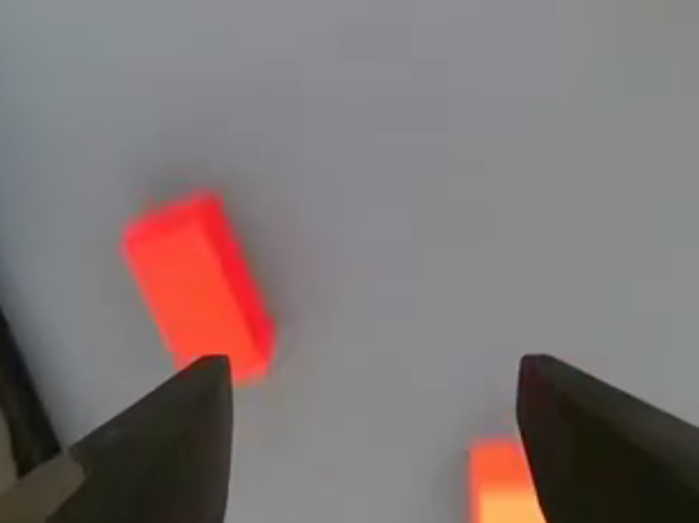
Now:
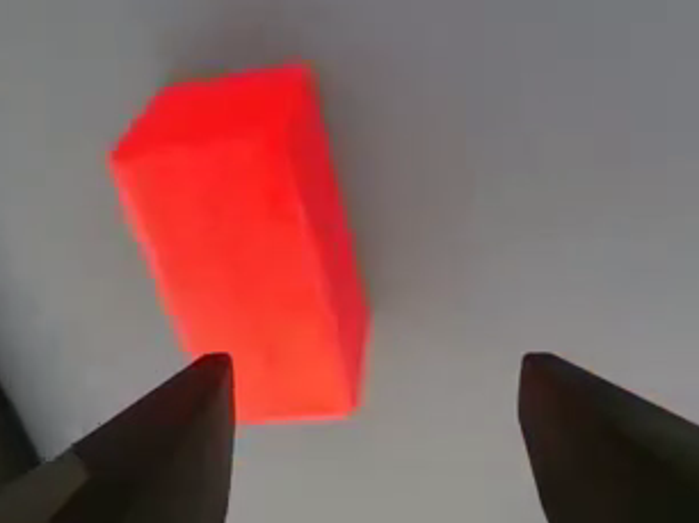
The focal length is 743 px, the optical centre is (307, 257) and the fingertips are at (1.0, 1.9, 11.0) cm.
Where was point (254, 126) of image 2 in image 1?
[193, 223]
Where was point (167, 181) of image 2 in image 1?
[154, 254]
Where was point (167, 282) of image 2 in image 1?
[157, 315]
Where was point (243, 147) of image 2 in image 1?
[189, 232]
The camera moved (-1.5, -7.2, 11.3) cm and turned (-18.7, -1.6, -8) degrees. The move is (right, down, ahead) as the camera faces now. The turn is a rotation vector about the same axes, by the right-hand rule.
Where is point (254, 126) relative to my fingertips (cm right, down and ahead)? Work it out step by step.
Same point in image 1: (193, 223)
Lens distortion: small
Corrected for the turn = (193, 223) rotated by (18.7, 1.6, 8) degrees = (231, -47)
Shift in y = -47 − 126 = -173 px
Pixels from centre = -47 − 257 = -304 px
Depth = (focal length × move down − pixels from centre × move ahead) / shift = (743 × (-7.2) − (-304) × 11.3) / (-173) = (-5349.6 − (-3435.2)) / (-173) = -1914.4 / (-173) = 11.1 cm
Right of the camera = (x − centre x) × depth / focal length = (254 − 307) × 11.1 / 743 = -0.8 cm
Down from the camera = (y − centre y) × depth / focal length = (126 − 257) × 11.1 / 743 = -2.0 cm
Offset = (right, down, depth) − fingertips = (-0.8, -2.0, 11.1) − (1.0, 1.9, 11.0) = (-1.8, -3.9, 0.1) cm
Between the fingers? no
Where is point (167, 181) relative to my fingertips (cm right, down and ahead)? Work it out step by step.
Same point in image 1: (154, 254)
Lens distortion: small
Corrected for the turn = (154, 254) rotated by (18.7, 1.6, 8) degrees = (187, -18)
Shift in y = -18 − 181 = -199 px
Pixels from centre = -18 − 257 = -275 px
Depth = (focal length × move down − pixels from centre × move ahead) / shift = (743 × (-7.2) − (-275) × 11.3) / (-199) = (-5349.6 − (-3107.5)) / (-199) = -2242.1 / (-199) = 11.3 cm
Right of the camera = (x − centre x) × depth / focal length = (167 − 307) × 11.3 / 743 = -2.1 cm
Down from the camera = (y − centre y) × depth / focal length = (181 − 257) × 11.3 / 743 = -1.2 cm
Offset = (right, down, depth) − fingertips = (-2.1, -1.2, 11.3) − (1.0, 1.9, 11.0) = (-3.1, -3.1, 0.3) cm
Between the fingers? no
